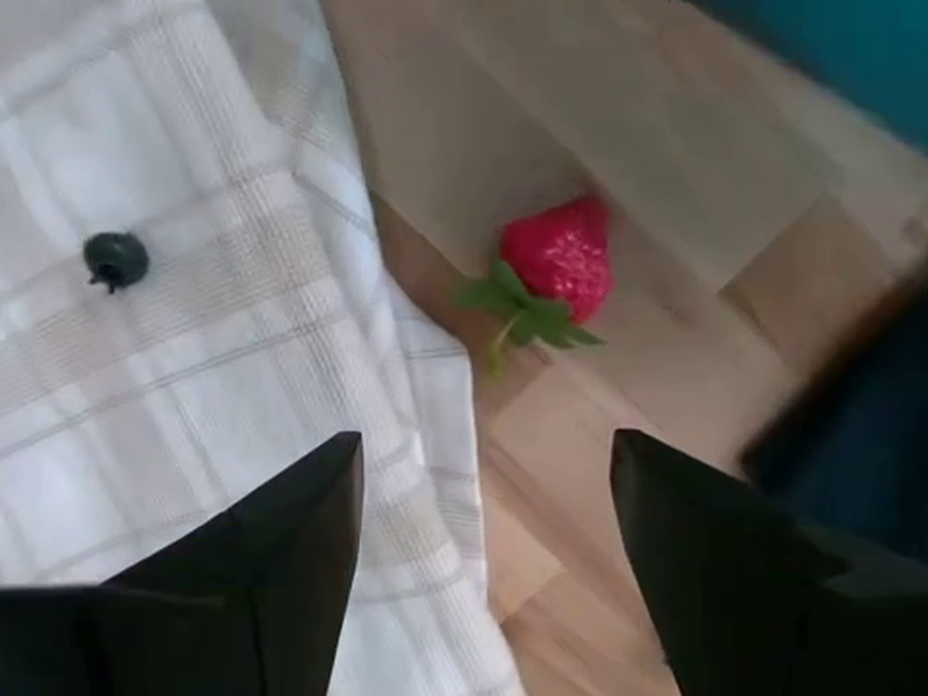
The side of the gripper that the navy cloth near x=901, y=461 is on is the right.
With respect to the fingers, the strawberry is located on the right.
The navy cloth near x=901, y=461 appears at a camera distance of 17 cm.
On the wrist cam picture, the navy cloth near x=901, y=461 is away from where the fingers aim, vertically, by 3 cm down.
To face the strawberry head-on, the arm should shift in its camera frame up.
